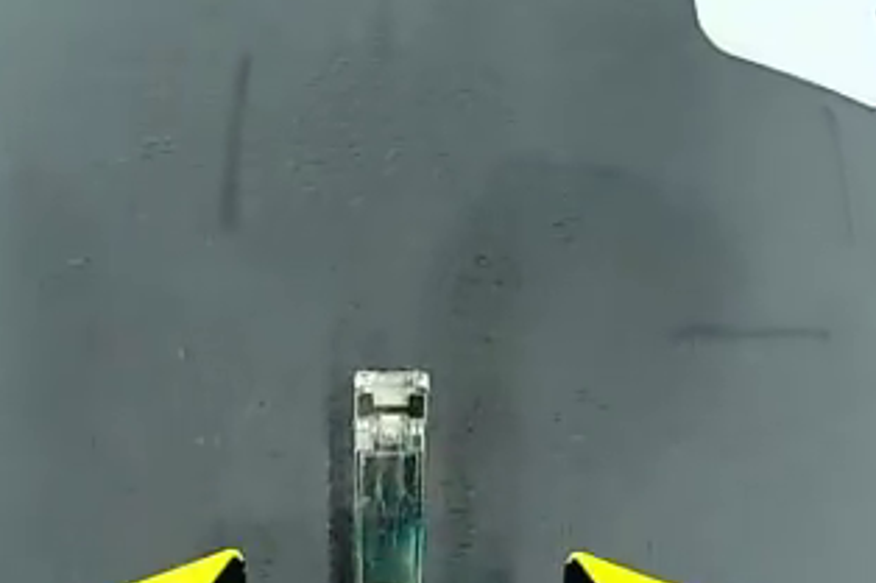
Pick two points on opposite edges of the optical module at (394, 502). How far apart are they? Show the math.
Actual size ≈ 1.5 cm
Endpoints: (352, 502), (425, 502)
Size in pixels = 425 - 352 = 73 px
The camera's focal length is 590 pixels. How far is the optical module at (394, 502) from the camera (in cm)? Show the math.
Distance from the camera = focal length × actual size / size in pixels = 590 × 1.5 / 73 = 12.1 cm
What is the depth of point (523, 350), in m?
0.124
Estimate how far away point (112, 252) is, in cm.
11.7
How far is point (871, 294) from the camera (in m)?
0.134
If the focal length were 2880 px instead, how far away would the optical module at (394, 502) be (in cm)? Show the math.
Distance from the camera = focal length × actual size / size in pixels = 2880 × 1.5 / 73 = 59.2 cm
